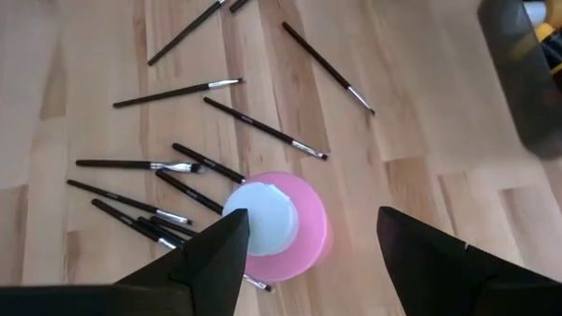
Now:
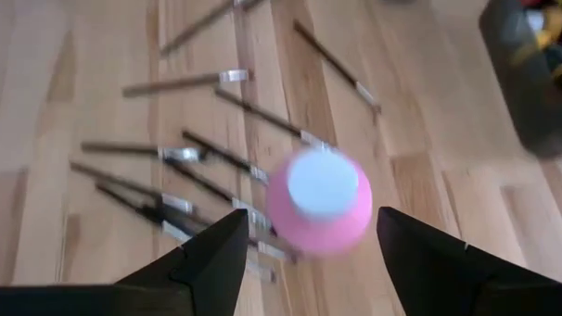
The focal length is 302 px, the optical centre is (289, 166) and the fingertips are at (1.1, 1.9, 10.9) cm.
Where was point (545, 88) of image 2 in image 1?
[546, 86]
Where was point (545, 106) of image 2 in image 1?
[544, 106]
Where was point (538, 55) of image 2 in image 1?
[537, 50]
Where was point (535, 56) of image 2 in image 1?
[535, 52]
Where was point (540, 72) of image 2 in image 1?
[540, 69]
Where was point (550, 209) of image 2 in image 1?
[550, 210]
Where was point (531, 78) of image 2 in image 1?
[532, 75]
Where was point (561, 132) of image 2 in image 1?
out of view
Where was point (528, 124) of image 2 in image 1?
[528, 124]
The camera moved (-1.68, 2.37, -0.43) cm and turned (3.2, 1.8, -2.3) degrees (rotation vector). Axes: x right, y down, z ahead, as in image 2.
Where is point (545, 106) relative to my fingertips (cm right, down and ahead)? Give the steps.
In image 1: (544, 106)
Lens distortion: small
With the camera's turn undone = (544, 106) rotated by (-3.2, -1.8, 2.3) degrees = (528, 134)
Disparity in y = 134 - 106 = 28 px
Pixels from centre = 134 - 166 = -32 px
Depth = (focal length * move down - pixels from centre * move ahead) / disparity = (302 * 2.37 - (-32) * (-0.43)) / 28 = (715.74 - 13.76) / 28 = 701.98 / 28 = 25.1 cm
Right of the camera ≈ 21.6 cm
Down from the camera ≈ -5.1 cm
Offset = (right, down, depth) - fingertips = (21.6, -5.1, 25.1) - (1.1, 1.9, 10.9) = (20.5, -7.0, 14.2) cm
Would closing now pinch that exact spot? no
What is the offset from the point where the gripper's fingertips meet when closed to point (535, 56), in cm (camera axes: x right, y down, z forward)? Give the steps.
In image 1: (535, 52)
Lens distortion: small
With the camera's turn undone = (535, 52) rotated by (-3.2, -1.8, 2.3) degrees = (519, 83)
Disparity in y = 83 - 56 = 27 px
Pixels from centre = 83 - 166 = -83 px
Depth = (focal length * move down - pixels from centre * move ahead) / disparity = (302 * 2.37 - (-83) * (-0.43)) / 27 = (715.74 - 35.69) / 27 = 680.05 / 27 = 25.2 cm
Right of the camera ≈ 20.8 cm
Down from the camera ≈ -9.3 cm
Offset = (right, down, depth) - fingertips = (20.8, -9.3, 25.2) - (1.1, 1.9, 10.9) = (19.7, -11.2, 14.3) cm
Would closing now pinch that exact spot? no
